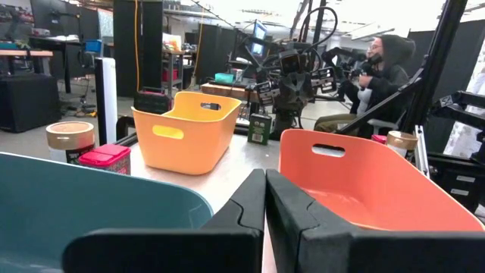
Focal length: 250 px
Input: If the robot's rightward approach in the camera view was meant to end in line with the tan lid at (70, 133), which error did it make, stopped short or overshot?
Output: Overshot
Input: Would a rightward sideways sweep of the gripper, in the camera's view, be the direction that could clip the tan lid?
Output: No
Input: From the camera's own point of view, is the red-capped spice tin at (108, 158) toward its left or right?
Output: Left
